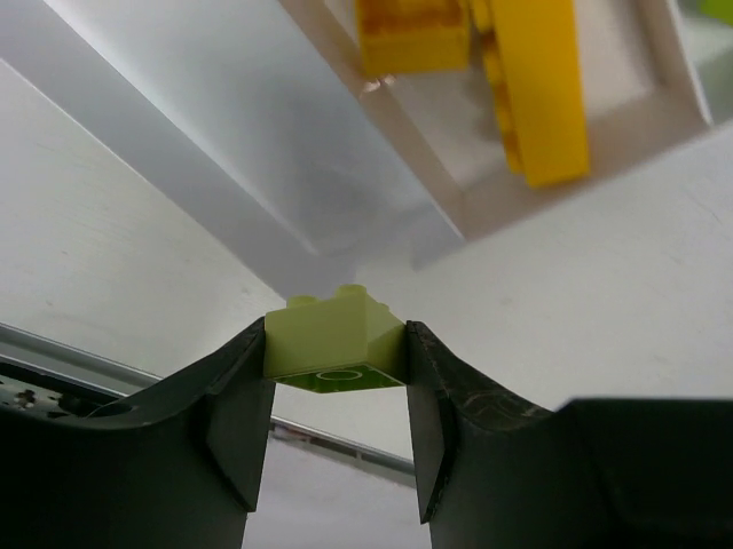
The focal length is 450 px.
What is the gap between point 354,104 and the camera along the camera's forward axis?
0.551ft

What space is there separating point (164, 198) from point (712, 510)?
0.226 m

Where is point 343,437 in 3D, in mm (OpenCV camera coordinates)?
(-12, 131, 369)

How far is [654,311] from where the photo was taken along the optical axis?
22.6 centimetres

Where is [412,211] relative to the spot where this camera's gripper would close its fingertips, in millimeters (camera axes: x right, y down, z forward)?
(30, -47, 50)

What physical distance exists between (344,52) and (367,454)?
0.330 m

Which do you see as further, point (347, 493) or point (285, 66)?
point (347, 493)

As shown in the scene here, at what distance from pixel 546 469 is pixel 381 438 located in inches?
13.29

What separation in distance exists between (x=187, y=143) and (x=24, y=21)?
0.062 metres

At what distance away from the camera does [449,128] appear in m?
0.170

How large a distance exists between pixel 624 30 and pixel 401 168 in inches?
3.40

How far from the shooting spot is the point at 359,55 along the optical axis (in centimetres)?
15.0

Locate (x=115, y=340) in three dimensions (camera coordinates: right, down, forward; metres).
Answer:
(-0.169, 0.043, 0.310)

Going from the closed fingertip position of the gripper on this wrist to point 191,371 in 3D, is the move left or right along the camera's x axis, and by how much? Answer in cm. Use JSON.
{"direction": "left", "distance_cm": 3.1}

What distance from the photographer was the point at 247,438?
10.7cm

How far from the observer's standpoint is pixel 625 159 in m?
0.142

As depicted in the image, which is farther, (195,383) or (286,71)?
(286,71)

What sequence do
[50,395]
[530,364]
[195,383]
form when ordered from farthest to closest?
[50,395] > [530,364] > [195,383]

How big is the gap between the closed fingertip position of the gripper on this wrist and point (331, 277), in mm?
89

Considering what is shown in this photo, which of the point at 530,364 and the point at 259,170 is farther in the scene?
the point at 530,364

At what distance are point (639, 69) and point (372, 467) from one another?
35.5cm

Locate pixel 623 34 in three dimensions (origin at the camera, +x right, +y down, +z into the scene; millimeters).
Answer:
(84, -77, 140)

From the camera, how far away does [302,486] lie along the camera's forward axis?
1.482 ft

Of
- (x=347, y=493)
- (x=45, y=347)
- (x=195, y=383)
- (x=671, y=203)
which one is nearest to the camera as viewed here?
(x=195, y=383)

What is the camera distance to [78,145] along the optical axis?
200 mm

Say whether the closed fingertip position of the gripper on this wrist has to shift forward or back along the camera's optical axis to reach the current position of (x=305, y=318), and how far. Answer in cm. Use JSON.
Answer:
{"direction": "back", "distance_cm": 2.6}

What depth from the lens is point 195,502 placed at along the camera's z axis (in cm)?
7.5
